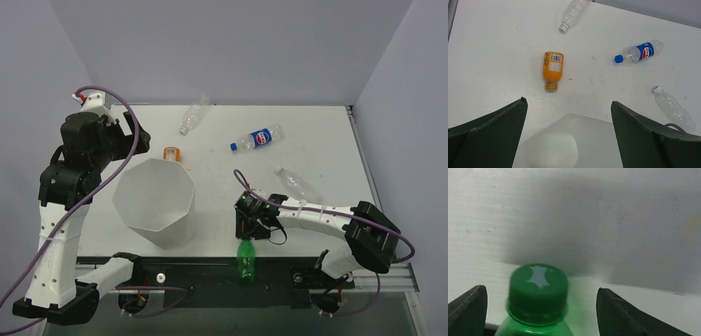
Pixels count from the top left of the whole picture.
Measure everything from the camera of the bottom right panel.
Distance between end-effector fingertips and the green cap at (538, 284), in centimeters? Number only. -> 0.4
